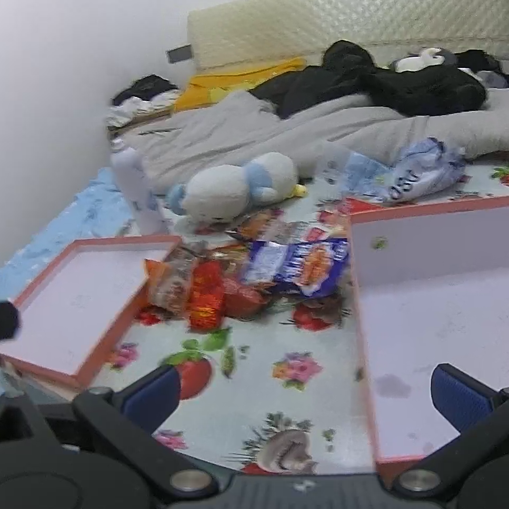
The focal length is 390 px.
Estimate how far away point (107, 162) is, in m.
1.91
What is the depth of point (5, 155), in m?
1.22
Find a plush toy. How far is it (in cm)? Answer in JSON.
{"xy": [219, 192], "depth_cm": 70.7}
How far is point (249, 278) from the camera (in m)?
0.58
